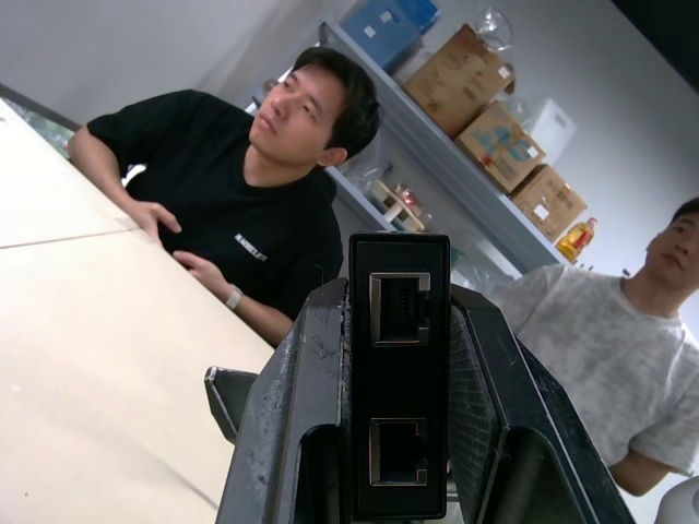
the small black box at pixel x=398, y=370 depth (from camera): 8cm
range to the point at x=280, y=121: 85cm
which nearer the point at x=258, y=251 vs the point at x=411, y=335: the point at x=411, y=335
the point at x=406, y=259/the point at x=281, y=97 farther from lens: the point at x=281, y=97
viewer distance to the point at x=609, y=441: 98cm
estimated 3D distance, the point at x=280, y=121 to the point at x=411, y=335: 83cm
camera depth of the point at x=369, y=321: 8cm
